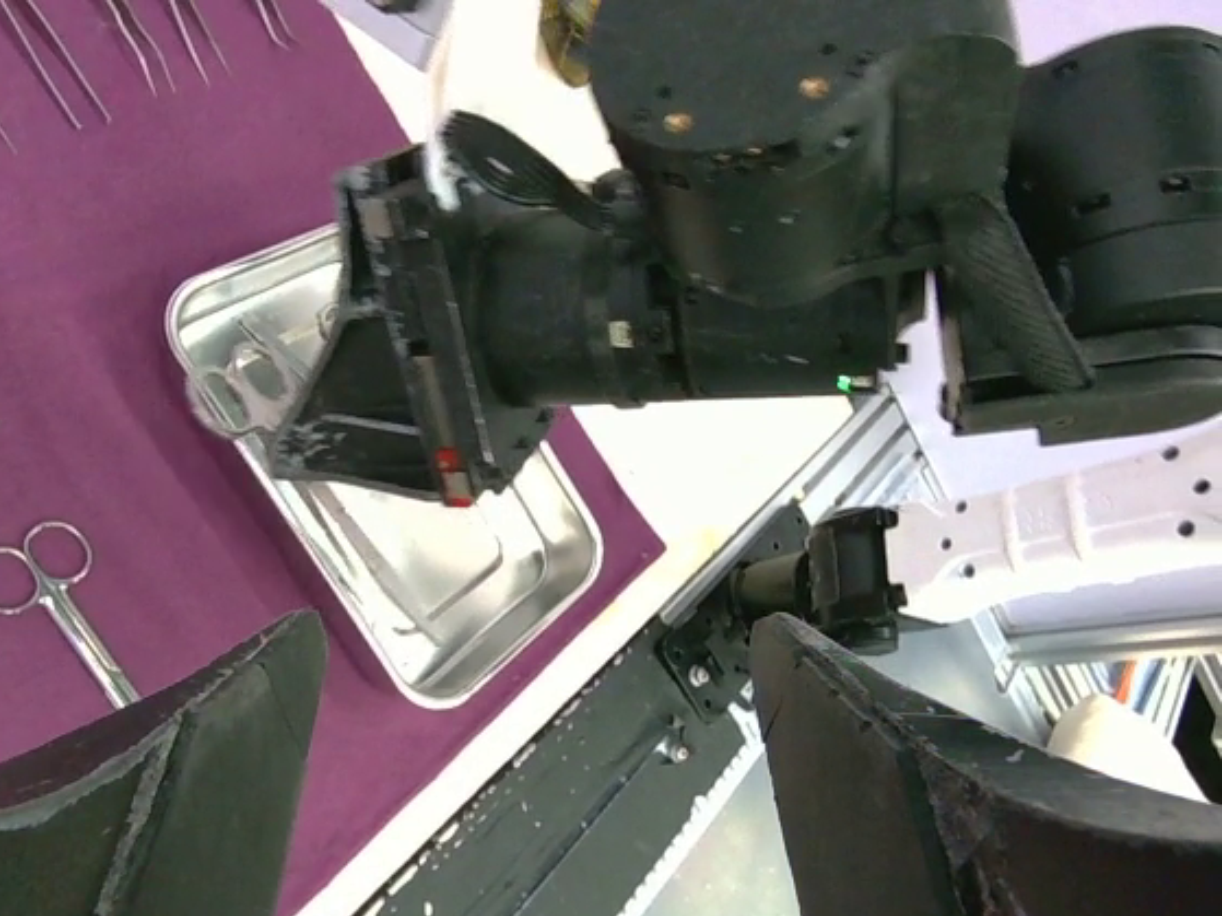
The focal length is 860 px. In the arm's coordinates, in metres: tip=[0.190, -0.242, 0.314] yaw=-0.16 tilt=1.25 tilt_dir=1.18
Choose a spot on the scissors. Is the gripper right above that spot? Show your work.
Scissors: pixel (49, 589)
Going straight down, the gripper lands at: (177, 737)
Offset right in the picture ≈ -0.062 m
Offset up in the picture ≈ 0.061 m
Picture right, in the arm's axes = (cos(yaw), sin(yaw)) = (cos(-0.16), sin(-0.16)) = (0.987, -0.159)
Picture up, in the arm's axes = (-sin(yaw), cos(yaw)) = (0.159, 0.987)
Move = offset right × picture right + offset up × picture up = -0.062 × (0.987, -0.159) + 0.061 × (0.159, 0.987) = (-0.051, 0.070) m
Target = tip + move = (0.190, -0.242) + (-0.051, 0.070) = (0.139, -0.172) m
Length of the move = √((-0.051)² + 0.070²) = 0.087 m
Lined up (within 0.02 m)? 0.087 ≥ 0.02, so no
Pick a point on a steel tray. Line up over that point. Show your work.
Steel tray: pixel (447, 591)
Going straight down, the gripper lands at: (177, 737)
Offset right in the picture ≈ 0.137 m
Offset up in the picture ≈ 0.088 m
Picture right, in the arm's axes = (cos(yaw), sin(yaw)) = (cos(-0.16), sin(-0.16)) = (0.987, -0.159)
Picture up, in the arm's axes = (-sin(yaw), cos(yaw)) = (0.159, 0.987)
Move = offset right × picture right + offset up × picture up = 0.137 × (0.987, -0.159) + 0.088 × (0.159, 0.987) = (0.149, 0.065) m
Target = tip + move = (0.190, -0.242) + (0.149, 0.065) = (0.339, -0.177) m
Length of the move = √(0.149² + 0.065²) = 0.163 m
Lined up before the move (within 0.02 m)? 0.163 ≥ 0.02, so no
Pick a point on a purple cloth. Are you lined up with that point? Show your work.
Purple cloth: pixel (29, 272)
Going straight down, the gripper lands at: (177, 737)
Offset right in the picture ≈ -0.094 m
Offset up in the picture ≈ 0.206 m
Picture right, in the arm's axes = (cos(yaw), sin(yaw)) = (cos(-0.16), sin(-0.16)) = (0.987, -0.159)
Picture up, in the arm's axes = (-sin(yaw), cos(yaw)) = (0.159, 0.987)
Move = offset right × picture right + offset up × picture up = -0.094 × (0.987, -0.159) + 0.206 × (0.159, 0.987) = (-0.060, 0.218) m
Target = tip + move = (0.190, -0.242) + (-0.060, 0.218) = (0.130, -0.024) m
Length of the move = √((-0.060)² + 0.218²) = 0.226 m
Lined up (within 0.02 m)? 0.226 ≥ 0.02, so no
